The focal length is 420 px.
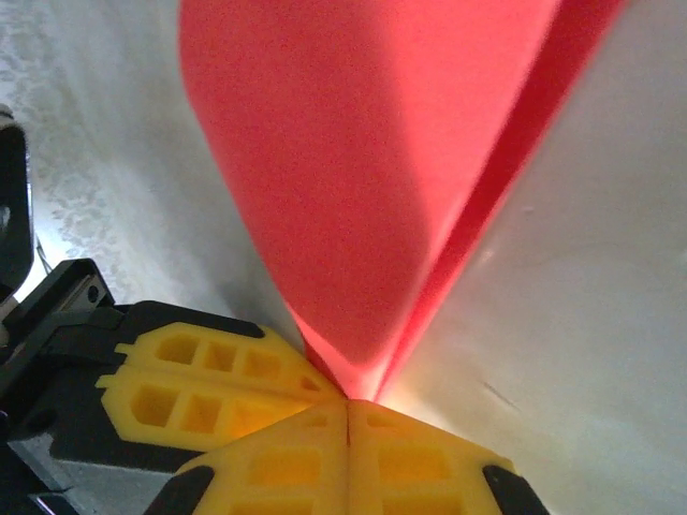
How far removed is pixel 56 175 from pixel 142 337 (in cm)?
26.8

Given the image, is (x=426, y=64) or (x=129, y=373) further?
(x=129, y=373)

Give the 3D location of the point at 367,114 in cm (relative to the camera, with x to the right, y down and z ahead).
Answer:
(0.4, -2.6, 7.5)

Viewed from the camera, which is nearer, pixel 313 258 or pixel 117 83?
pixel 313 258

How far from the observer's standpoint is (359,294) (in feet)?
0.312

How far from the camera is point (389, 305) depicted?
89 mm

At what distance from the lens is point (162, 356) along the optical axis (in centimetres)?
11.5

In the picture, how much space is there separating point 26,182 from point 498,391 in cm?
11.5

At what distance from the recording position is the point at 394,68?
0.067 metres

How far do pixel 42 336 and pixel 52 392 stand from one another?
18 mm

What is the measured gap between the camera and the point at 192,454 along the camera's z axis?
9.3cm

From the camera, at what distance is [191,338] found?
121 millimetres

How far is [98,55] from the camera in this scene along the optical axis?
167 mm

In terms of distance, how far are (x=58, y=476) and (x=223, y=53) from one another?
10.6cm

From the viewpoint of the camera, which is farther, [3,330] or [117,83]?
[117,83]

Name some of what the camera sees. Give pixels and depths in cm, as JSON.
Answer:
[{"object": "paper", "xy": [365, 161], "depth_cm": 8.0}]

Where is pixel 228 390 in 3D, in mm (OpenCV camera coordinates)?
(-30, 33, 109)

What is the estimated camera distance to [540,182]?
0.062m
